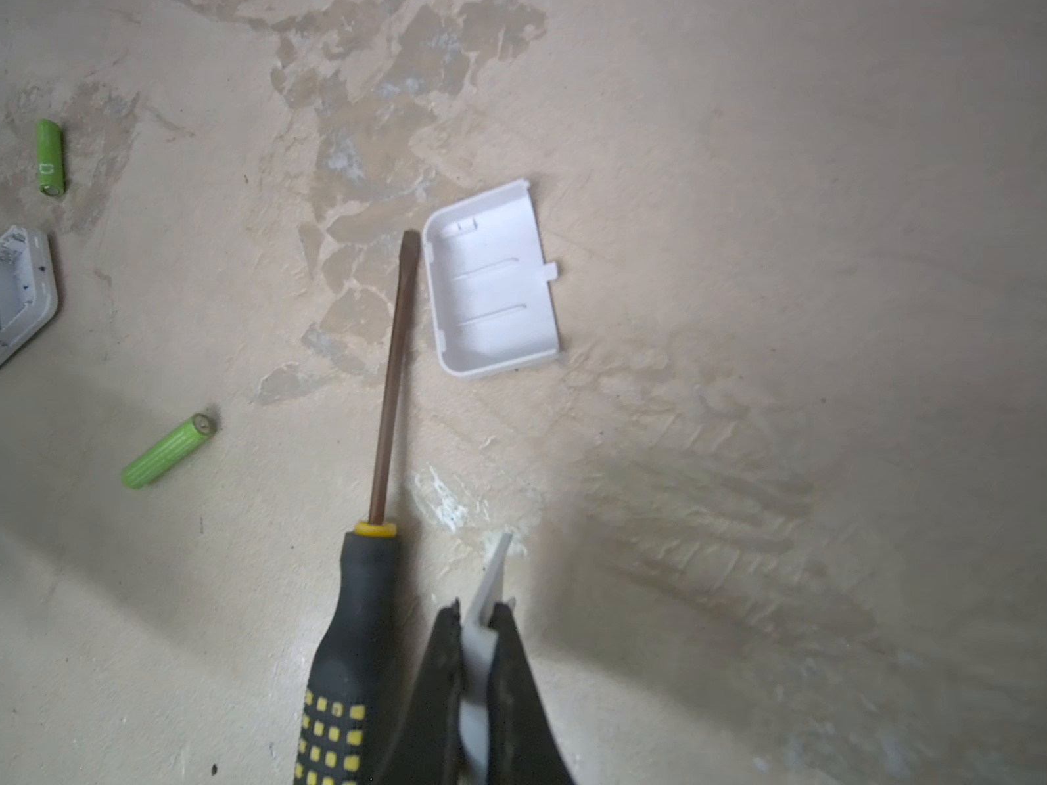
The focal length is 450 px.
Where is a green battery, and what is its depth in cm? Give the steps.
Position in the image: (196, 430)
Opposite edges: (125, 485), (210, 419)
Span in the image = √((210 - 125)² + (485 - 419)²) = 108 px
Actual span ≈ 4.5 cm
Depth = focal length × actual span / span in the image = 450 × 4.5 / 108 = 18.8 cm
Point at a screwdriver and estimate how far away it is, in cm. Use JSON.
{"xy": [353, 651], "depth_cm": 12.5}
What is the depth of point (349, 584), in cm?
13.3
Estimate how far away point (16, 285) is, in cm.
22.9
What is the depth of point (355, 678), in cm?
12.2
